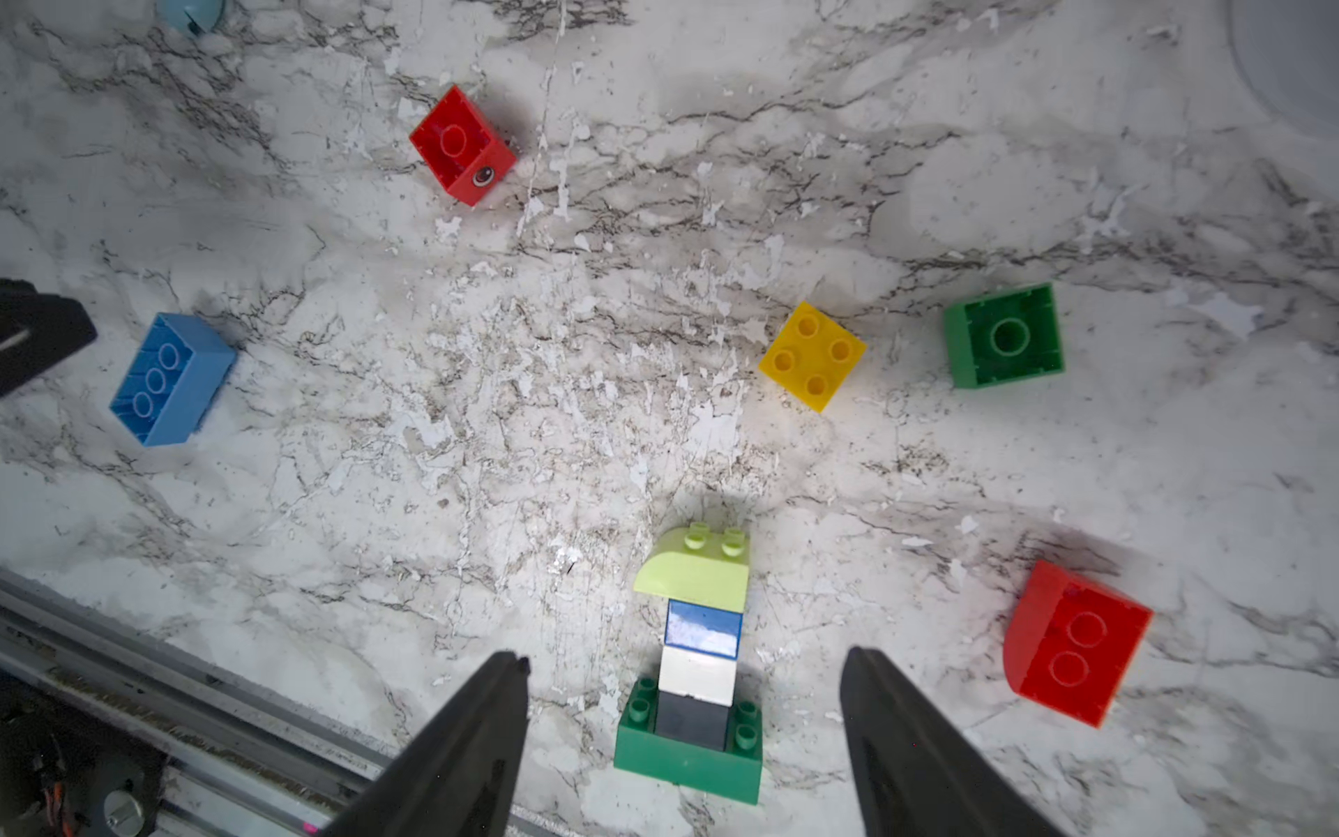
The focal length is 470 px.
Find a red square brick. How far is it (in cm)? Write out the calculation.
Location: (462, 145)
Opposite edges: (432, 173), (489, 124)
Span in pixels = √((489 − 432)² + (173 − 124)²) = 75 px
True span ≈ 3.4 cm
Depth = focal length × true span ÷ span in pixels = 470 × 3.4 ÷ 75 = 21.3 cm
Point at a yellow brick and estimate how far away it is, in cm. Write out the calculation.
Location: (812, 356)
Opposite edges: (779, 333), (844, 380)
Span in pixels = √((844 − 779)² + (380 − 333)²) = 80 px
True span ≈ 3.2 cm
Depth = focal length × true span ÷ span in pixels = 470 × 3.2 ÷ 80 = 18.8 cm
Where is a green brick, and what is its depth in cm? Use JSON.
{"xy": [1005, 337], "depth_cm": 18.4}
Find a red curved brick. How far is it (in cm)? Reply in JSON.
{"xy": [1076, 641], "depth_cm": 17.5}
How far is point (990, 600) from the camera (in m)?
0.20
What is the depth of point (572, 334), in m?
0.23
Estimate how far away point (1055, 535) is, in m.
0.20
